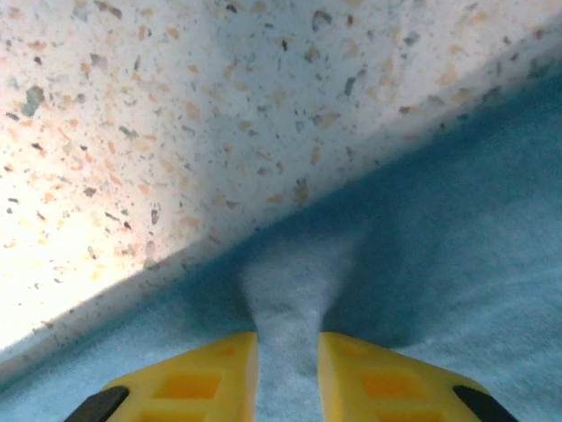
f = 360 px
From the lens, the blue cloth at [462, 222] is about 8 centimetres away.
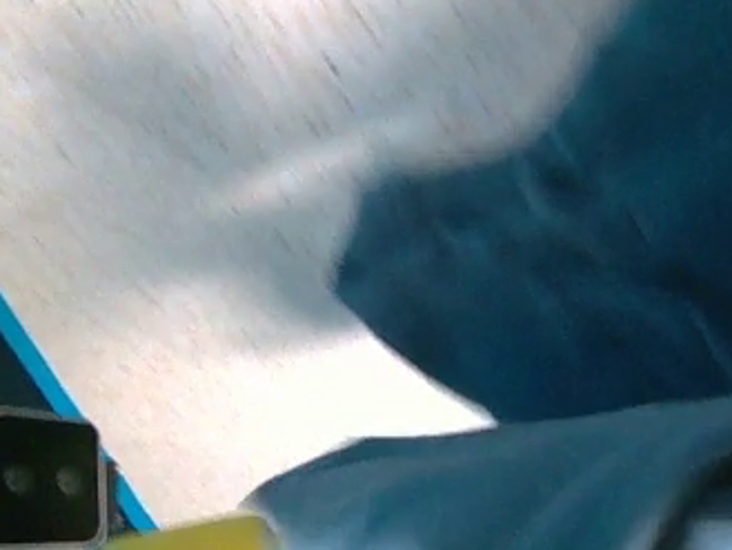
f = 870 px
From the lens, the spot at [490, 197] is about 24 centimetres away.
